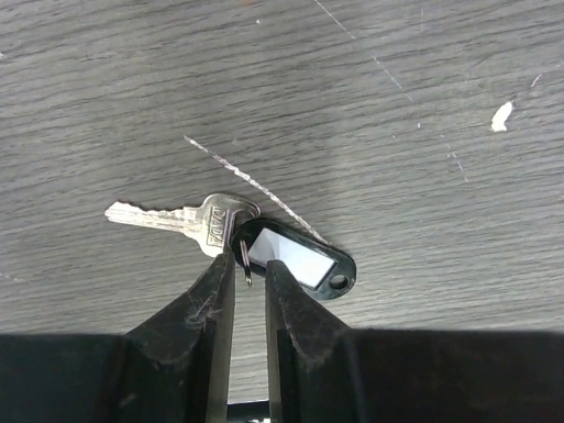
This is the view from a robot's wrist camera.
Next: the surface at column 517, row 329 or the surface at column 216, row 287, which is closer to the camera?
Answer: the surface at column 216, row 287
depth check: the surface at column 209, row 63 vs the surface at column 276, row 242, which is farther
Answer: the surface at column 276, row 242
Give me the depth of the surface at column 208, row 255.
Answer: 15.5 cm
